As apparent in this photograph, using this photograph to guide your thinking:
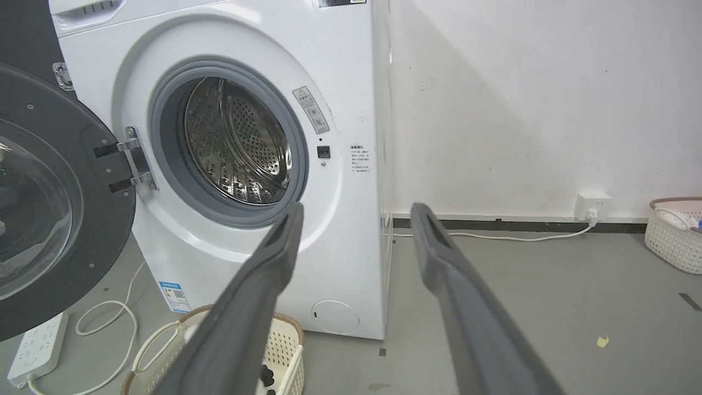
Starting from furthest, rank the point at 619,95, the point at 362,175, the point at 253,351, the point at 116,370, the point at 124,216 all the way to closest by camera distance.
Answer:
the point at 619,95
the point at 116,370
the point at 124,216
the point at 362,175
the point at 253,351

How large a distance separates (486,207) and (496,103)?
1.219ft

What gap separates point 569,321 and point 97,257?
108.6 centimetres

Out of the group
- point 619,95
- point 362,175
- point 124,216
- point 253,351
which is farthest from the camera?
point 619,95

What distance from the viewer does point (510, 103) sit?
0.851 meters

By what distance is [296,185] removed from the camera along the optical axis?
516 millimetres

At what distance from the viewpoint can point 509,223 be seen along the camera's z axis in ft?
3.316

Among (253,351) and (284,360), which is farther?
(284,360)

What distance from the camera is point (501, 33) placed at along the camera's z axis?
77.6 centimetres

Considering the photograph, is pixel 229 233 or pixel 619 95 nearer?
pixel 229 233

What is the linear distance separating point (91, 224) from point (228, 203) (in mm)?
254

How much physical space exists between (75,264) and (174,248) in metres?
0.181

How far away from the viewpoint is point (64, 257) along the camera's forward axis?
1.553ft

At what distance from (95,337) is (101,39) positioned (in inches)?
30.99

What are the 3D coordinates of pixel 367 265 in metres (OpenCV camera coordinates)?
(0.035, 0.143, 0.544)

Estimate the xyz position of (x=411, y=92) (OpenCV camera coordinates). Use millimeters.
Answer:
(202, -337, 894)

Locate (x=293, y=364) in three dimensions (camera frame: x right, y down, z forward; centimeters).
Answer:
(-9.6, 28.8, 45.2)

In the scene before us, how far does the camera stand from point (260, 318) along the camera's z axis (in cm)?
7.2

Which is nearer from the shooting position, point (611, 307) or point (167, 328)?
point (167, 328)

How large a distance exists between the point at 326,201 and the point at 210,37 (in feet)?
1.110

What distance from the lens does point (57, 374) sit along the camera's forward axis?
0.624 metres

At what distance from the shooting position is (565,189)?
927mm

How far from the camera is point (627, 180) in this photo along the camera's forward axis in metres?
0.873
